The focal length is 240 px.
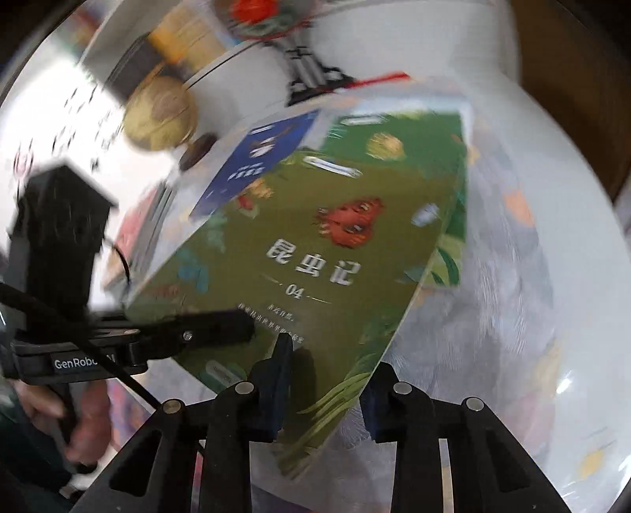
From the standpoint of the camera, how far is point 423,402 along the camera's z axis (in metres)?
0.066

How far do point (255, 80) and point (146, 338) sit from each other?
0.582 m

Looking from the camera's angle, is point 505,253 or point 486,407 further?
point 505,253

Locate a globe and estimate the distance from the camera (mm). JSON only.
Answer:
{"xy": [161, 115], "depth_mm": 337}

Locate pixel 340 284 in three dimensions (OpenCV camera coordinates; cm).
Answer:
(1.3, 0.3, 14.1)

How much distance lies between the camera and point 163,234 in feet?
1.219

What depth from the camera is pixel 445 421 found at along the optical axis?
6.0 cm

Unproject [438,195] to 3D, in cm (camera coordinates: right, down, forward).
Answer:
(9.0, -6.3, 15.8)

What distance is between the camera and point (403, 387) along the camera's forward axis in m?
0.075

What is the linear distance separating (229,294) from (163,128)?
47.9 centimetres

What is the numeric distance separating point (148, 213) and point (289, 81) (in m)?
0.410

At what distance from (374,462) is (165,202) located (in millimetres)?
529

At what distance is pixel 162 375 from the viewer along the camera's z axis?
0.228m

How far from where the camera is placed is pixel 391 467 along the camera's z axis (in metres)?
0.114

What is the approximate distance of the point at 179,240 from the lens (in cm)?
32.9

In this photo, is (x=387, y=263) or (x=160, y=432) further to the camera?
(x=387, y=263)

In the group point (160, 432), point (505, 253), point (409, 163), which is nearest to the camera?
point (160, 432)

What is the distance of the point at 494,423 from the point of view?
5.1cm
